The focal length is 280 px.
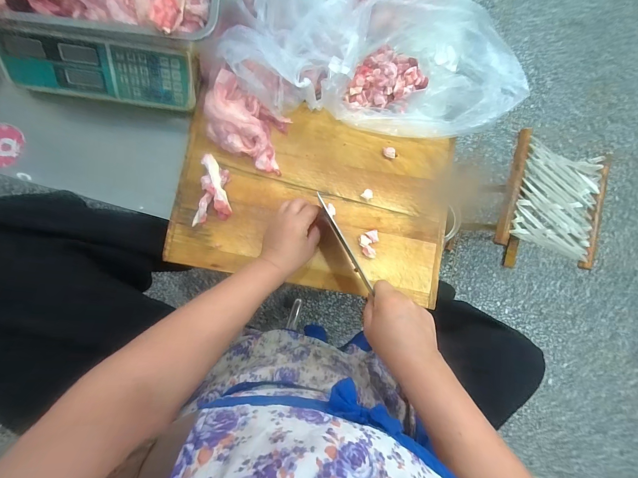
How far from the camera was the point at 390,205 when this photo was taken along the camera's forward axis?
0.503 metres

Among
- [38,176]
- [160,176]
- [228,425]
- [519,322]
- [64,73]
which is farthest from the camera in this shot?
[519,322]

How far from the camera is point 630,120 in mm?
1085

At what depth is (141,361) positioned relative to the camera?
266 mm

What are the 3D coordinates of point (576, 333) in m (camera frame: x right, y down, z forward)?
(0.916, 0.337, 1.001)

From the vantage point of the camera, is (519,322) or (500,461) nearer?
(500,461)

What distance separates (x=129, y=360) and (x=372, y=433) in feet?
0.742

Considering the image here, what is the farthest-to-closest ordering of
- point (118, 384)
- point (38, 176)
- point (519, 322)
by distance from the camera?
point (519, 322), point (38, 176), point (118, 384)

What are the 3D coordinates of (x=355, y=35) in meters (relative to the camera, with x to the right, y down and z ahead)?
(0.054, -0.300, 0.413)

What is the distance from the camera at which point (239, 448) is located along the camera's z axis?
170 millimetres

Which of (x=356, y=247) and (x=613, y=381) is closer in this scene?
(x=356, y=247)

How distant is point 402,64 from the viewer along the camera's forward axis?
508mm

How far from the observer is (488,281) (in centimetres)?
99.8

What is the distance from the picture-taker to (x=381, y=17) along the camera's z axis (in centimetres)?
55.3

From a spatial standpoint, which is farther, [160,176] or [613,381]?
[613,381]

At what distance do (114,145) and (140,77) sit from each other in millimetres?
271

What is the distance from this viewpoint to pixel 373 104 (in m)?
0.526

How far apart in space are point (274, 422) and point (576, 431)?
4.296 ft

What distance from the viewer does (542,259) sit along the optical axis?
3.349 feet

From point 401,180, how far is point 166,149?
2.103ft

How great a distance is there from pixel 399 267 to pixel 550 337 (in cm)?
89.2

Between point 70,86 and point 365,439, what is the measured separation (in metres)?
0.678

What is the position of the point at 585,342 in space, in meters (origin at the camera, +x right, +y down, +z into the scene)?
(0.946, 0.367, 0.999)
